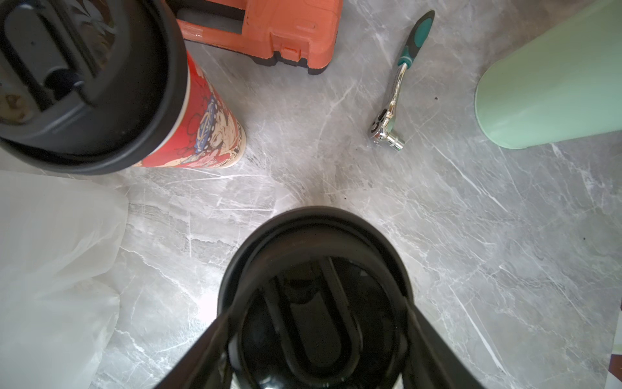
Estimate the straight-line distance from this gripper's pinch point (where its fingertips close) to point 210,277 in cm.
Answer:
21.3

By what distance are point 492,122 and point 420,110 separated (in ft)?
0.27

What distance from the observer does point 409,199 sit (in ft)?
0.89

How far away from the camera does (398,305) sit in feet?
0.28

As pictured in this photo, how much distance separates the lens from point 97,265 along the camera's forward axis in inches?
10.22

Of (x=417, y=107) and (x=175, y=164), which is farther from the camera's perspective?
(x=417, y=107)

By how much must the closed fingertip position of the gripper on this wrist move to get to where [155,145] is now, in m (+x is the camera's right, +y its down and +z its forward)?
(-0.070, -0.071, 0.003)

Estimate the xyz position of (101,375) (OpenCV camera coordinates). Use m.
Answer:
(-0.251, 0.204, 0.263)

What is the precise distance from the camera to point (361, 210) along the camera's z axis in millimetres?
269

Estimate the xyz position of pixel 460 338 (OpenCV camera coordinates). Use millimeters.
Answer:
(193, 172, 278)

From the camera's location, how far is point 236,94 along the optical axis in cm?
26.0

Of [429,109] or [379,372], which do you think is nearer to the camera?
[379,372]

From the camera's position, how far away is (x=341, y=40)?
26.2 cm

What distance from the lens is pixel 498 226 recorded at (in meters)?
0.28

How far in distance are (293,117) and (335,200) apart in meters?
0.11

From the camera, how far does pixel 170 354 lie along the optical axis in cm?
26.6

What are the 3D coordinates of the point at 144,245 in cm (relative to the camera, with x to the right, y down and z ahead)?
(-19.7, 5.8, 26.1)

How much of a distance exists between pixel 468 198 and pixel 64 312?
0.51 metres

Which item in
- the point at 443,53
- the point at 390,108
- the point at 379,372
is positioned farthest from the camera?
the point at 443,53

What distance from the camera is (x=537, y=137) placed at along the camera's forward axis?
0.23 m

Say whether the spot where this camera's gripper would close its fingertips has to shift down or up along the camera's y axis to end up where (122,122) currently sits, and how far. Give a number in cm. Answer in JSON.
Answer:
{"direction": "up", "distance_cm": 7.7}

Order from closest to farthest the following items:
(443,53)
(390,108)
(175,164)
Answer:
(175,164) < (390,108) < (443,53)

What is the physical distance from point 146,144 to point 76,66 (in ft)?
0.10

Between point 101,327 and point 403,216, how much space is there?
15.22 inches

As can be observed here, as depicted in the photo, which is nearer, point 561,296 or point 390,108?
point 390,108

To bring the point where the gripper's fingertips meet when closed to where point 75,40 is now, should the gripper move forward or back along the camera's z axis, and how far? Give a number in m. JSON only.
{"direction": "back", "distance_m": 0.017}

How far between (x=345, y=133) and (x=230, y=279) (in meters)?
0.21
